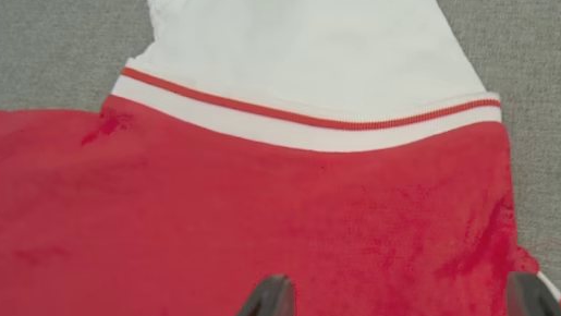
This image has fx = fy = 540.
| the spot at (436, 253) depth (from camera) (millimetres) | 175 |
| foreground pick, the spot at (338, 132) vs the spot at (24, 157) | spot at (338, 132) |
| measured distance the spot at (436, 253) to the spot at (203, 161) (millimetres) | 102 |
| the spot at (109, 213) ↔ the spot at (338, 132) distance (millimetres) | 101 |
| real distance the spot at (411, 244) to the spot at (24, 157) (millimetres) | 182 |
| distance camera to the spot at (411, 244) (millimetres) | 180 |
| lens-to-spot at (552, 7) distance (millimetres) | 213 |
